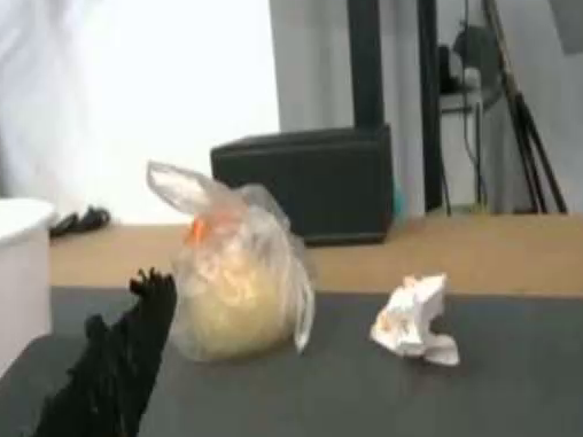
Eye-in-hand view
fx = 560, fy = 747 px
Which one is deeper in the image, the point at column 5, row 436 or the point at column 122, row 217? Reply in plain English.
=> When the point at column 122, row 217 and the point at column 5, row 436 are compared by camera distance, the farther is the point at column 122, row 217.
Which one is deeper in the image, the point at column 477, row 387 or the point at column 368, row 150? Reply in plain English.
=> When the point at column 368, row 150 and the point at column 477, row 387 are compared by camera distance, the farther is the point at column 368, row 150.
Which one is deeper in the image, the point at column 38, row 247 or the point at column 339, row 1? Reply in plain English.
=> When the point at column 339, row 1 and the point at column 38, row 247 are compared by camera distance, the farther is the point at column 339, row 1.
Depth estimate for the point at column 293, row 118, please. Reply in plain English.
=> Looking through the camera, the point at column 293, row 118 is about 86.3 centimeters away.
